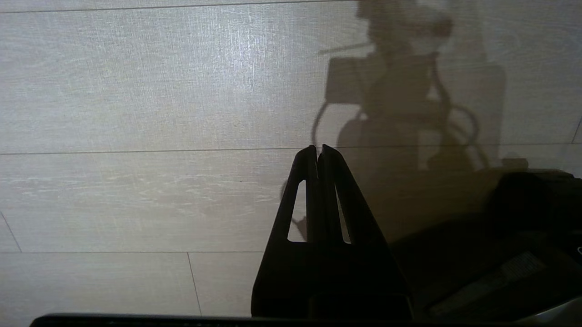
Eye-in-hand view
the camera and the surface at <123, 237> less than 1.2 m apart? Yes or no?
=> yes
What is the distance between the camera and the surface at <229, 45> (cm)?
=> 39 cm
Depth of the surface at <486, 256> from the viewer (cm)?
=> 31 cm
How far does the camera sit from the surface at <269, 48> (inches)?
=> 15 in
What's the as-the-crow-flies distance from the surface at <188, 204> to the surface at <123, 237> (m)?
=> 0.15 m
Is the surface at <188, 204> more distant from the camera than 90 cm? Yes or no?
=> no
